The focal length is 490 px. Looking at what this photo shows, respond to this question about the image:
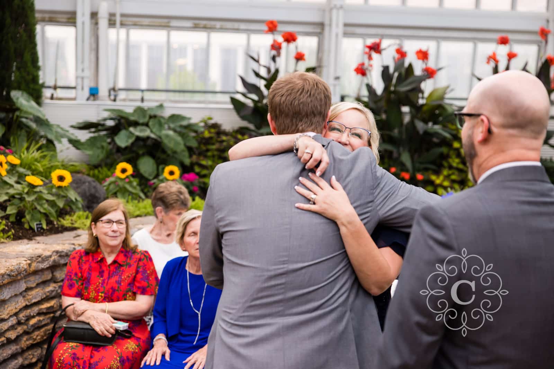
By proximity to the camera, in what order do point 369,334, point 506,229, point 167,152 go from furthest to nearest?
point 167,152, point 369,334, point 506,229

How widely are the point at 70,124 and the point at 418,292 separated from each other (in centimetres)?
852

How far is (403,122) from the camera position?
8242 mm

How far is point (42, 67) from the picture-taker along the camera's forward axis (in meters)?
10.3

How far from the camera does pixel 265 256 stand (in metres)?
1.46

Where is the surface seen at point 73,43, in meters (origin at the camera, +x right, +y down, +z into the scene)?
(-4.40, -3.06, 10.53)

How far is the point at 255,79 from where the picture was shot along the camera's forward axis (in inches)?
435

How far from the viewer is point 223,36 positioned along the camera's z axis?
10.9m

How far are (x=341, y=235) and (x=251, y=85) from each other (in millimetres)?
6860

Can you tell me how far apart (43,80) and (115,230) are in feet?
26.8

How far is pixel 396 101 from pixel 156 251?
5.12 meters

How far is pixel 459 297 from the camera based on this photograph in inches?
44.6

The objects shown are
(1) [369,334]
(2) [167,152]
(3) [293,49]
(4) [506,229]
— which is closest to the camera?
(4) [506,229]

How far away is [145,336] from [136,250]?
614 millimetres

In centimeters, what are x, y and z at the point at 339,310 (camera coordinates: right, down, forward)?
(19, 38, 148)

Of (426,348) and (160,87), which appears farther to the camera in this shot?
(160,87)

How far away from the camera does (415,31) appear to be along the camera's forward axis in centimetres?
1114

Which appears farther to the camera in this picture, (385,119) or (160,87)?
(160,87)

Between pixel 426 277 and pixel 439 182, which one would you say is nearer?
pixel 426 277

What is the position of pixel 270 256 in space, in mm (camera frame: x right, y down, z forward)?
(-19, 214, 1455)

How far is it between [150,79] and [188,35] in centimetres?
131

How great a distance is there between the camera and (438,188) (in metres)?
7.78

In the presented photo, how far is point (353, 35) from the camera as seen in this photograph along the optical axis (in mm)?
10953
